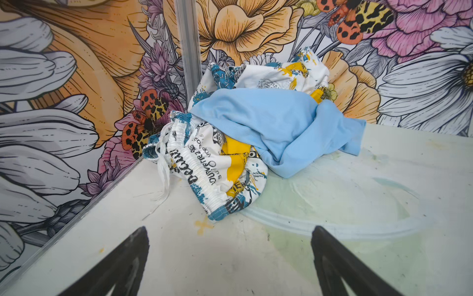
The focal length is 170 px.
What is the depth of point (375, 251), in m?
0.181
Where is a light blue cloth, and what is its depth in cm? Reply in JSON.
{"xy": [294, 130], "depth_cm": 26.3}
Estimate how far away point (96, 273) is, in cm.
6.3
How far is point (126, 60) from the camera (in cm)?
29.7
